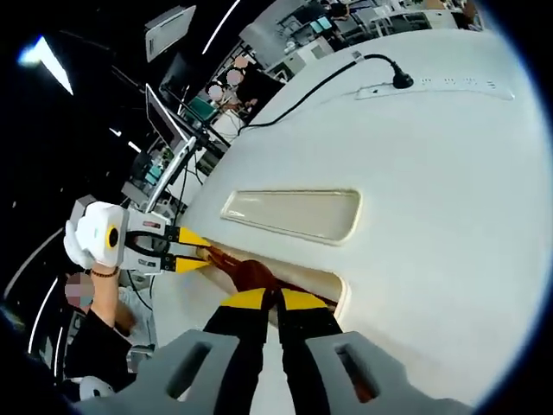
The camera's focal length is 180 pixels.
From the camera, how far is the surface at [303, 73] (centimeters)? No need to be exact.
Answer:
62 centimeters.
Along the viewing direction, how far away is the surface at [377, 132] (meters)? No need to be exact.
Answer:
0.18 meters.
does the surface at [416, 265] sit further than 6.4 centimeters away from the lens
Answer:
Yes.
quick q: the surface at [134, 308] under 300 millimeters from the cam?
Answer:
No.
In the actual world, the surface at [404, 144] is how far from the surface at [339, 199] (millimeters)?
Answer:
95 millimeters.
